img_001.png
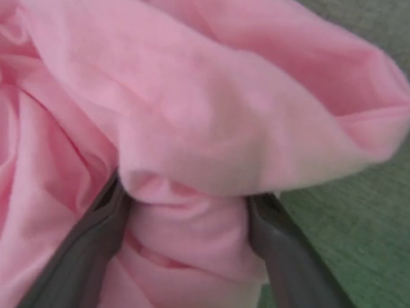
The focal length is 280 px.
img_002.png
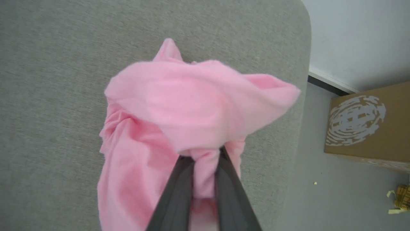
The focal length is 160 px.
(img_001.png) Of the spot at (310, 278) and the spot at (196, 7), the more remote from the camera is the spot at (196, 7).
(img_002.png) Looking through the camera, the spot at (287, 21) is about 26.7 centimetres away.
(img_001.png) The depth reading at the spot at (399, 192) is 8.7 centimetres.
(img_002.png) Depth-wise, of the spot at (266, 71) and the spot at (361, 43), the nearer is the spot at (266, 71).
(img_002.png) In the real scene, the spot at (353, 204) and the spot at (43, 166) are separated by 105.7 centimetres, point to point.
